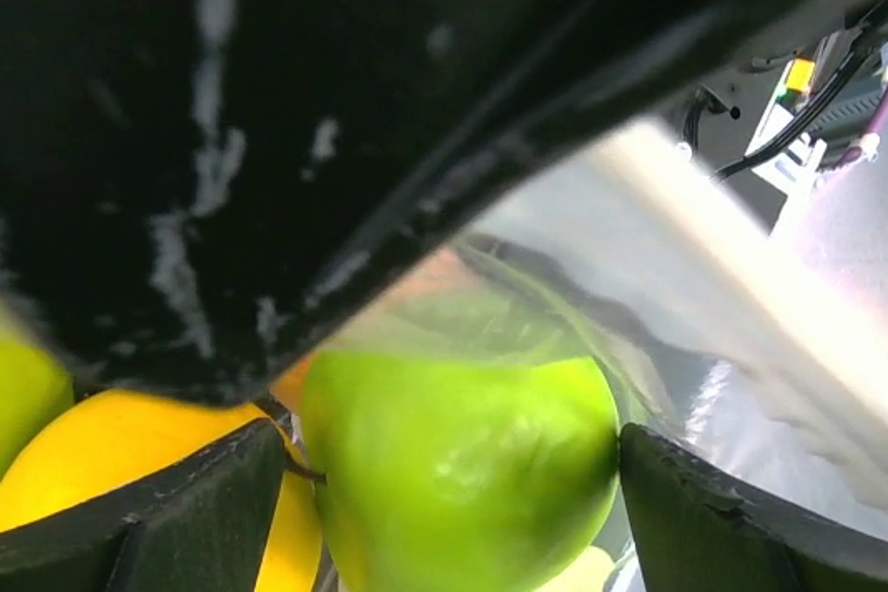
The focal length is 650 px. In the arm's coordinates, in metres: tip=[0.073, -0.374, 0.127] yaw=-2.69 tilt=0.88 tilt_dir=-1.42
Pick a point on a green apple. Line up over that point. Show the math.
Green apple: pixel (473, 451)
Where the gripper would land: (449, 439)
Gap right in the picture ≈ 0.002 m
Gap up in the picture ≈ -0.002 m
Picture right, in the arm's axes = (cos(yaw), sin(yaw)) = (cos(-2.69), sin(-2.69)) = (-0.900, -0.436)
Picture up, in the arm's axes = (-sin(yaw), cos(yaw)) = (0.436, -0.900)
Move = gap right × picture right + gap up × picture up = 0.002 × (-0.900, -0.436) + (-0.002) × (0.436, -0.900) = (-0.003, 0.001) m
New position = tip + move = (0.073, -0.374) + (-0.003, 0.001) = (0.070, -0.373) m
Distance to move = √((-0.003)² + 0.001²) = 0.003 m
Lined up before the move (within 0.02 m)? 0.003 < 0.02, so yes
